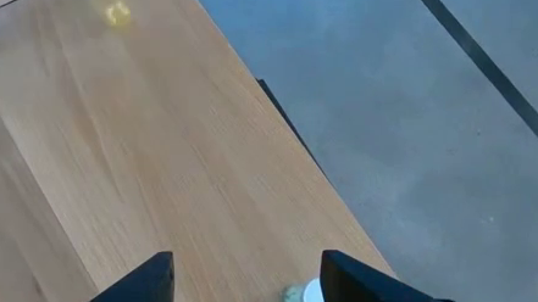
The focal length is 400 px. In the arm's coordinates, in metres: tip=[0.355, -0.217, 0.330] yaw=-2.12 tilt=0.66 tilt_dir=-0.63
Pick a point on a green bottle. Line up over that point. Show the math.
Green bottle: pixel (303, 301)
Going straight down, the gripper lands at: (215, 298)
Gap right in the picture ≈ 0.050 m
Gap up in the picture ≈ -0.005 m
Picture right, in the arm's axes = (cos(yaw), sin(yaw)) = (cos(-2.12), sin(-2.12)) = (-0.522, -0.853)
Picture up, in the arm's axes = (-sin(yaw), cos(yaw)) = (0.853, -0.522)
Move = gap right * picture right + gap up * picture up = 0.050 * (-0.522, -0.853) + (-0.005) * (0.853, -0.522) = (-0.030, -0.040) m
Goal = tip + move = (0.355, -0.217) + (-0.030, -0.040) = (0.325, -0.257) m
Length of the move = sqrt((-0.030)^2 + (-0.040)^2) = 0.050 m
Lined up to begin with (within 0.02 m)? 0.050 >= 0.02, so no
